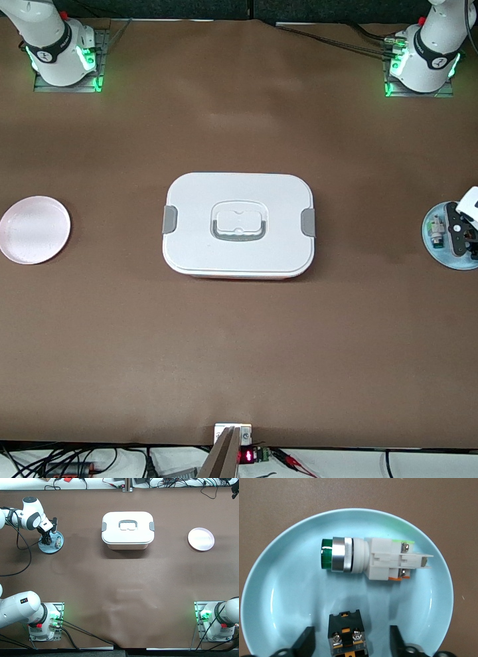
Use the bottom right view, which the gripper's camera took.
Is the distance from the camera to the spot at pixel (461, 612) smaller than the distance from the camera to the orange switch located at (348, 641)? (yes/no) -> No.
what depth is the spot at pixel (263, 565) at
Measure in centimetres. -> 13.2 centimetres.
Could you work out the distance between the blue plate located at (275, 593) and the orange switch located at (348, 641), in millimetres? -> 74 millimetres.
